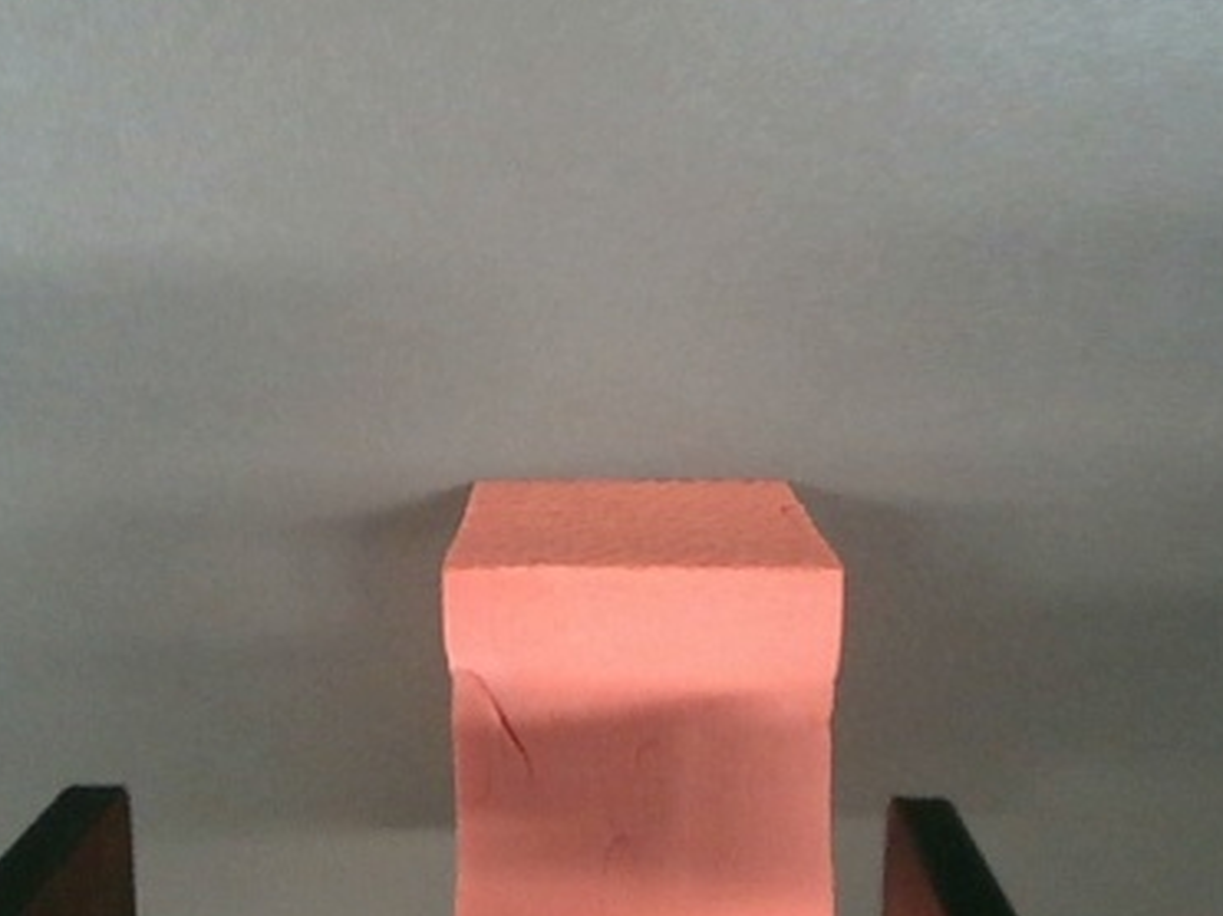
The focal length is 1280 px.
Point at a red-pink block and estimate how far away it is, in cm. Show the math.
Location: (641, 627)
Opposite edges: (453, 718), (829, 718)
Size in pixels = 829 - 453 = 376 px
True size ≈ 5.6 cm
Depth = focal length × true size / size in pixels = 1280 × 5.6 / 376 = 19.1 cm
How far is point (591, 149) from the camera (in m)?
0.231
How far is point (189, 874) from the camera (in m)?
0.254
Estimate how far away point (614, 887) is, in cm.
19.2
